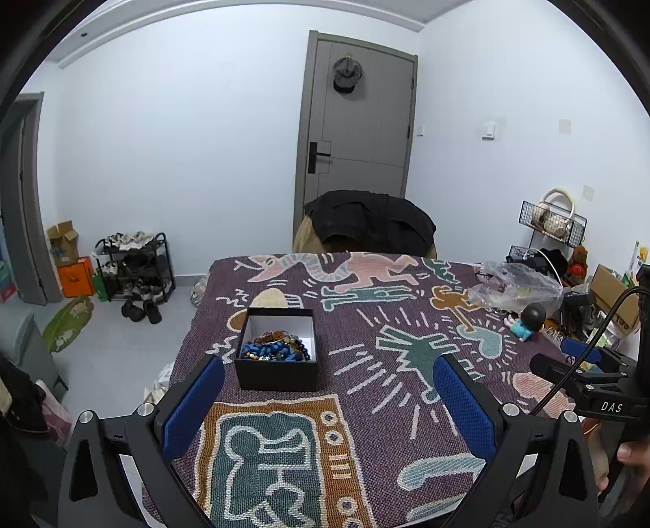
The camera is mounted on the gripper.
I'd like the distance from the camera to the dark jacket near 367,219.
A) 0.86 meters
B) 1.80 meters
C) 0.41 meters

A

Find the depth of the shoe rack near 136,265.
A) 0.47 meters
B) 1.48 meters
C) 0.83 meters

B

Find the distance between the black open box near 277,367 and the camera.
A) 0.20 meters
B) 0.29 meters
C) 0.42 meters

B

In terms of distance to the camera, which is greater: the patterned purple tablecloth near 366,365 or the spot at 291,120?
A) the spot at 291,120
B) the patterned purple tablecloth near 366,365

A

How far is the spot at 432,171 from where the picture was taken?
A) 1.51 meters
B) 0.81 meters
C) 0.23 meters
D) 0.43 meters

A

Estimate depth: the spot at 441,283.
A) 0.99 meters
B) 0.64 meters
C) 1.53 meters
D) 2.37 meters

B

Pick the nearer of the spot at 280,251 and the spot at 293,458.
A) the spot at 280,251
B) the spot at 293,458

B

